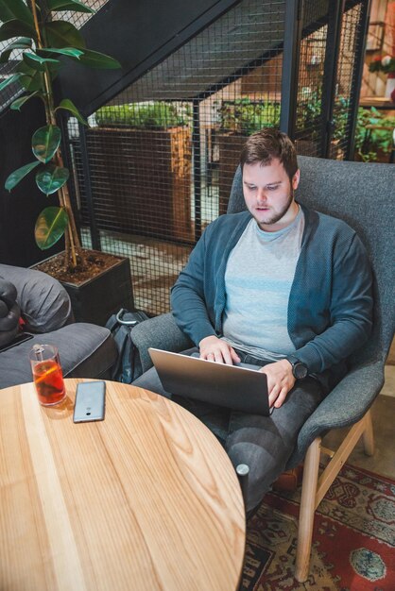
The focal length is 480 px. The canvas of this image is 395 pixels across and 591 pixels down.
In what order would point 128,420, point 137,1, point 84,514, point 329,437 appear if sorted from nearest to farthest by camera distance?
point 84,514
point 128,420
point 329,437
point 137,1

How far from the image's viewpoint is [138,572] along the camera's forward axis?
0.79 meters

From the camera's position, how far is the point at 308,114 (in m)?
2.43

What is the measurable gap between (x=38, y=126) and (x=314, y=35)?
159cm

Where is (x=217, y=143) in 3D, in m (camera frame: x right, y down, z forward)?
(0.14, -1.05, 3.28)

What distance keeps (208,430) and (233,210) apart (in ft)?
2.98

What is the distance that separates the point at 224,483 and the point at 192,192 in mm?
2826

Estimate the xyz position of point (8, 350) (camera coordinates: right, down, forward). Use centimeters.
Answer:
(-72, 21, 181)

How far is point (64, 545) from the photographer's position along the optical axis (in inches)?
33.0

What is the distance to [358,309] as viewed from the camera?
54.7 inches

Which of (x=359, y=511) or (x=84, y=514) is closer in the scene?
(x=84, y=514)

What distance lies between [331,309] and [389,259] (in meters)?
0.23

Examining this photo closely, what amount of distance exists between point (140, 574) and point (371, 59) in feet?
20.0

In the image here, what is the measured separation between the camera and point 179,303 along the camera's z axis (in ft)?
5.29

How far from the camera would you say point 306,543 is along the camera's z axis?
134 cm

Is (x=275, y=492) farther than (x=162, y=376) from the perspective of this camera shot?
Yes

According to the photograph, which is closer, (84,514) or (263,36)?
(84,514)

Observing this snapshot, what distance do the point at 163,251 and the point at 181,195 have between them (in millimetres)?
444

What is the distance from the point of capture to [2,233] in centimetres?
277

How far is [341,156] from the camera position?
10.6 ft

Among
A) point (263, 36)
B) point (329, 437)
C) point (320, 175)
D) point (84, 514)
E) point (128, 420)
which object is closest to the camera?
point (84, 514)

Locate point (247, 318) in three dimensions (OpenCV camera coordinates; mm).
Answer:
(157, 73, 1508)

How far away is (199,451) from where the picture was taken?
1.03 meters
